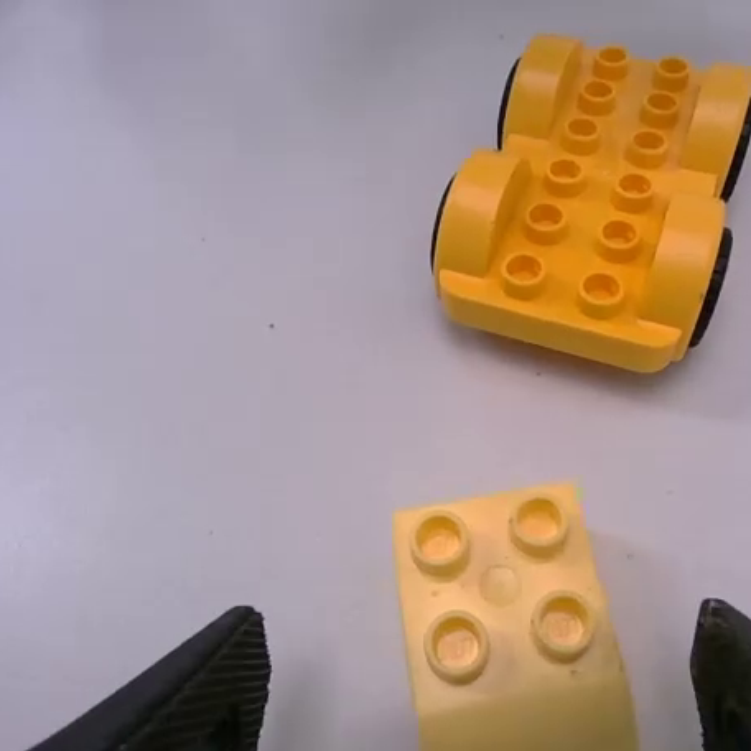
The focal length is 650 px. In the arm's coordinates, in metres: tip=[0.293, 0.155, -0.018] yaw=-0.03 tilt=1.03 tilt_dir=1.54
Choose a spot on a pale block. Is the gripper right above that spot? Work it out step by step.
Pale block: pixel (503, 583)
Going straight down, the gripper lands at: (477, 639)
Offset right in the image ≈ 0.004 m
Offset up in the image ≈ 0.008 m
Image right, in the arm's axes = (cos(yaw), sin(yaw)) = (cos(-0.03), sin(-0.03)) = (1.000, -0.030)
Image up, in the arm's axes = (-sin(yaw), cos(yaw)) = (0.030, 1.000)
Move = offset right × image right + offset up × image up = 0.004 × (1.000, -0.030) + 0.008 × (0.030, 1.000) = (0.004, 0.008) m
Target = tip + move = (0.293, 0.155) + (0.004, 0.008) = (0.297, 0.163) m
Distance to move = √(0.004² + 0.008²) = 0.009 m
Lined up (within 0.02 m)? 0.009 < 0.02, so yes
